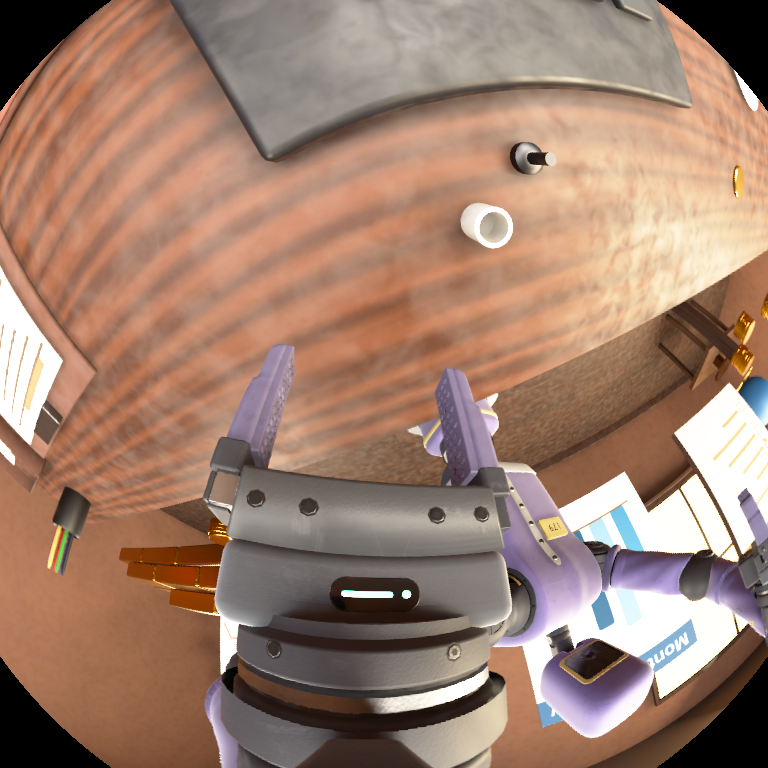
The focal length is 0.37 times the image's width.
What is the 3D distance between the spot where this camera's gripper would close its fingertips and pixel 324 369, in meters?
0.183

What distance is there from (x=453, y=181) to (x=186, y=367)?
0.333 m

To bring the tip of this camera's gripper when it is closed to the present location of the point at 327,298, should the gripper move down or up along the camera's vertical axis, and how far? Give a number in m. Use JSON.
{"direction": "up", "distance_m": 0.073}

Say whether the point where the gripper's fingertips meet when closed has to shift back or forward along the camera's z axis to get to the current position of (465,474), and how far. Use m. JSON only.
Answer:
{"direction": "back", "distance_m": 0.037}

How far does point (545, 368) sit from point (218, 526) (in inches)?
27.75

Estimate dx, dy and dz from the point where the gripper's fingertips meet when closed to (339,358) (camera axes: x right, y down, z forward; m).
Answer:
(-0.040, -0.020, 0.167)

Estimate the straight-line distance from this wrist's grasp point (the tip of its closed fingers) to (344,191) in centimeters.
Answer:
16.1

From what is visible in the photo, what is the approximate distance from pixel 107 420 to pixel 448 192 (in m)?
0.555

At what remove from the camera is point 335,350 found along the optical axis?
29.0 cm

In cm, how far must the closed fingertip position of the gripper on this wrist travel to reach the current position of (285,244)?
15.8

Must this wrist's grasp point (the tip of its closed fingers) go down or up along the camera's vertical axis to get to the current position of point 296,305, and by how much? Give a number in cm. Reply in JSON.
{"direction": "up", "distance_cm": 6.7}

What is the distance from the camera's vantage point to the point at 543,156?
0.147 m

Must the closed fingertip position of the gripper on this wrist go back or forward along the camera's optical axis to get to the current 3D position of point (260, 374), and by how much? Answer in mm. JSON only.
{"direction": "back", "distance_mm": 28}

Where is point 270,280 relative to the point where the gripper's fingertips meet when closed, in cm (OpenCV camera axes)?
(-9.5, -8.7, 10.0)

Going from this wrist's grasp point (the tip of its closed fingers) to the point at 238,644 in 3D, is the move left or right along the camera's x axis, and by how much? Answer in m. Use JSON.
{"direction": "left", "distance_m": 0.024}

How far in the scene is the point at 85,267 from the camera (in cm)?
16.3

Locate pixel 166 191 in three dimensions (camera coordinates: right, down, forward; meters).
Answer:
(-0.187, -0.165, 0.152)

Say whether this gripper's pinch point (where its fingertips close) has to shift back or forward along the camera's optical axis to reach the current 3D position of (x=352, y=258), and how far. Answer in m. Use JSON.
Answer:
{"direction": "forward", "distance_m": 0.099}

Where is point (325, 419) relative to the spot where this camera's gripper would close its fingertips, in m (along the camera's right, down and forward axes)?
(-0.067, 0.052, 0.224)

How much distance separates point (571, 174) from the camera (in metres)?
0.183
